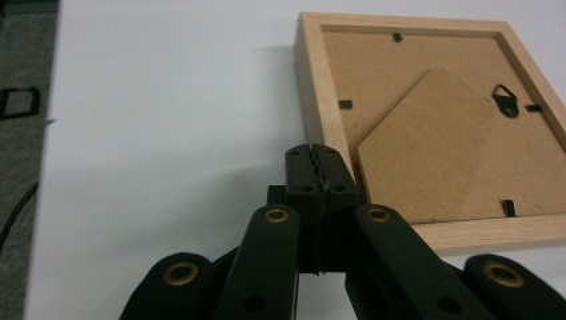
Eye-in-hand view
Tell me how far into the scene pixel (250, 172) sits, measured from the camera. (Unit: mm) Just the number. 136
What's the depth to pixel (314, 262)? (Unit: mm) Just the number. 79
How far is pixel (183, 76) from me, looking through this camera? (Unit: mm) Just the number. 159
